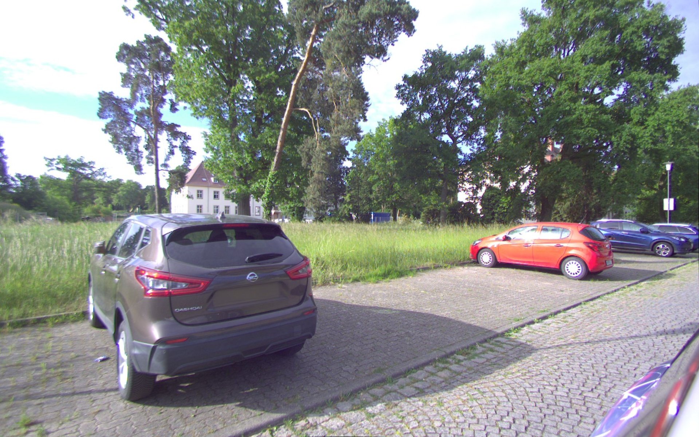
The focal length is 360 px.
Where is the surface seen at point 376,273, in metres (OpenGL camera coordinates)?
(0.81, -1.46, -9.31)

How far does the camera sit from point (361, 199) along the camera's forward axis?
193ft

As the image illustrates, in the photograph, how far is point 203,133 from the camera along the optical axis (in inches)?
1263

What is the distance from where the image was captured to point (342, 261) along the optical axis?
9.54 m

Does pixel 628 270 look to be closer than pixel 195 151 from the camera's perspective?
Yes

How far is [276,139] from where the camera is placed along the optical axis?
101 ft

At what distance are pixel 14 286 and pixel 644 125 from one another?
4271 centimetres

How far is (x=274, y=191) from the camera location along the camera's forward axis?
3388 centimetres

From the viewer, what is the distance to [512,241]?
36.0ft

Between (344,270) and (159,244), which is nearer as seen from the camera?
(159,244)

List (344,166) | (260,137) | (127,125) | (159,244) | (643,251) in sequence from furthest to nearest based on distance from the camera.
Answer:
(344,166) → (127,125) → (260,137) → (643,251) → (159,244)

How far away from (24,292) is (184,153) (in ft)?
132

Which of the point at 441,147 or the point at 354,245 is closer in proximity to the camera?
the point at 354,245

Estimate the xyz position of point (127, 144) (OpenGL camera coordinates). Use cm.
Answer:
(-2484, 770, -4134)

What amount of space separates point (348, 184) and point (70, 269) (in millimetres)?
52258

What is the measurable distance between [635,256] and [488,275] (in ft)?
32.2

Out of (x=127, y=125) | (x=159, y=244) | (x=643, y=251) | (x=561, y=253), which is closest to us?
(x=159, y=244)

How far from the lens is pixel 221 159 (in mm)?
29434

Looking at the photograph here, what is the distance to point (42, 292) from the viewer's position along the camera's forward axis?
229 inches

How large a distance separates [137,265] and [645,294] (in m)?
9.41

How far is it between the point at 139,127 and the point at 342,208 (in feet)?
92.5

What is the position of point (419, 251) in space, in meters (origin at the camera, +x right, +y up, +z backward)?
(2.42, -1.16, -11.76)

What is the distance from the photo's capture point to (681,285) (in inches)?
335
